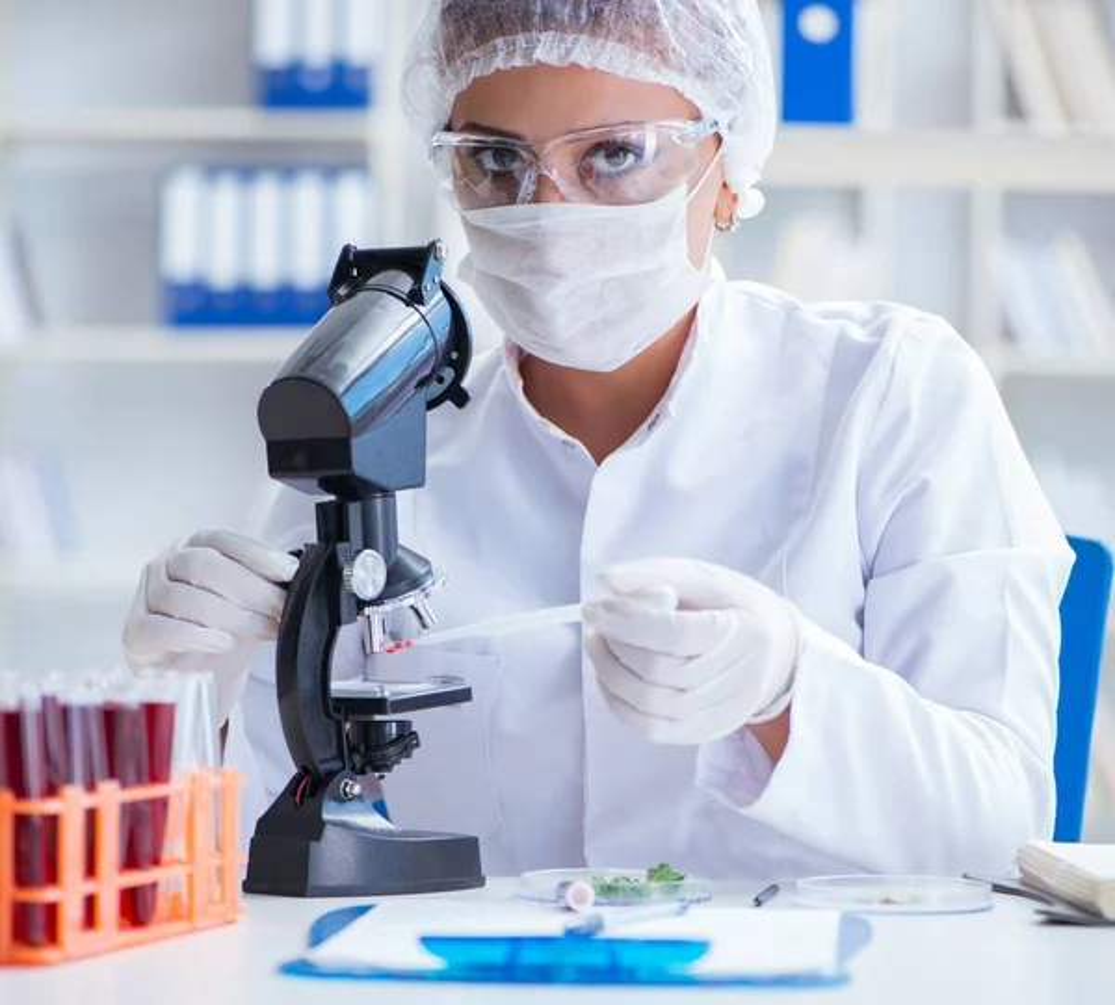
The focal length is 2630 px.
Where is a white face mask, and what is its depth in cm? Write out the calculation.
Position in the image: (584, 275)
Endpoints: (461, 275), (710, 277)
Span in pixels = √((710 - 461)² + (277 - 275)²) = 249 px
Physical span ≈ 13.6 cm
Distance = focal length · physical span / span in pixels = 2630 · 13.6 / 249 = 143.6 cm
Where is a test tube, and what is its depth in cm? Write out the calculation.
Position in the image: (86, 760)
Endpoints: (82, 678), (93, 924)
Span in pixels = √((93 - 82)² + (924 - 678)²) = 246 px
Physical span ≈ 9.4 cm
Distance = focal length · physical span / span in pixels = 2630 · 9.4 / 246 = 100.5 cm
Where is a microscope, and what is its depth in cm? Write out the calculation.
Position in the image: (361, 576)
Endpoints: (339, 894), (378, 253)
Span in pixels = √((378 - 339)² + (894 - 253)²) = 642 px
Physical span ≈ 28.3 cm
Distance = focal length · physical span / span in pixels = 2630 · 28.3 / 642 = 115.9 cm
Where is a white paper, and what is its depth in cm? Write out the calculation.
Position in the image: (521, 918)
Endpoints: (316, 948), (837, 940)
Span in pixels = √((837 - 316)² + (948 - 940)²) = 521 px
Physical span ≈ 20.3 cm
Distance = focal length · physical span / span in pixels = 2630 · 20.3 / 521 = 102.5 cm
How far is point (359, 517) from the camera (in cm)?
116.1
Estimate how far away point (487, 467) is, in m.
1.500
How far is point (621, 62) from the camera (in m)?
1.411
